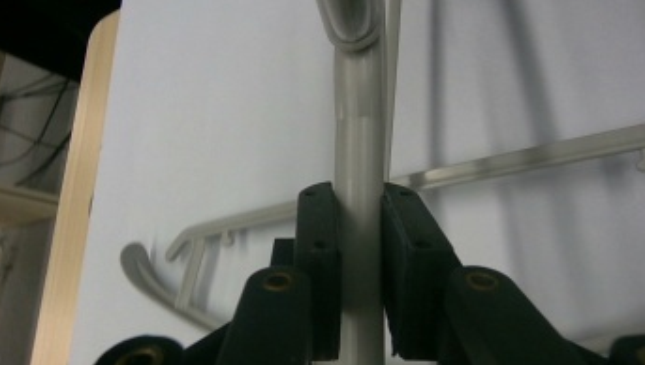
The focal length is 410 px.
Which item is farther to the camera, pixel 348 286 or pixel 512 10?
pixel 512 10

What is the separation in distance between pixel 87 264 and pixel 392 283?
0.355 meters

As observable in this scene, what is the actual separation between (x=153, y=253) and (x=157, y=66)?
0.586 feet

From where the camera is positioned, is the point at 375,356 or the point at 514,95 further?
the point at 514,95

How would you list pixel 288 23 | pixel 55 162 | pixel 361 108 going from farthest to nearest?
pixel 55 162 > pixel 288 23 > pixel 361 108

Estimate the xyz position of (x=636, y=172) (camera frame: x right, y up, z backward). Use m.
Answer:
(0.142, 0.005, -0.184)

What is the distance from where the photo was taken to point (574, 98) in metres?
0.204

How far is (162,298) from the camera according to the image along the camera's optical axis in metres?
0.285

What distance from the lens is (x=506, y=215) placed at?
0.205 meters

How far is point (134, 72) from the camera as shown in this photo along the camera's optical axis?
0.400 meters

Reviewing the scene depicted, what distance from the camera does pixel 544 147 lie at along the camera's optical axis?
20.3cm

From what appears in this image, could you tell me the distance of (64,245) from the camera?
418 mm

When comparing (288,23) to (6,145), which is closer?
(288,23)

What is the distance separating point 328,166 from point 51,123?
75.64 inches

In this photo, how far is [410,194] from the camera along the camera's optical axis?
10.3 centimetres

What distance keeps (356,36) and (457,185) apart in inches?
5.56

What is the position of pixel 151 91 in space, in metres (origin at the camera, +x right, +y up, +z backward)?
(-0.159, 0.085, -0.378)

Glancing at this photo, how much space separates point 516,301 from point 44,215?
6.208 ft

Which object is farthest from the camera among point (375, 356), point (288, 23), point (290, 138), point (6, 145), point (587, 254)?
point (6, 145)

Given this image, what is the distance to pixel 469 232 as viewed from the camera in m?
0.211

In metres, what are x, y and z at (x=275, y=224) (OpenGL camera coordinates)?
(-0.031, -0.028, -0.271)

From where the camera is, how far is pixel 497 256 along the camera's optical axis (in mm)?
202

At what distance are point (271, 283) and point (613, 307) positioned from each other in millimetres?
173
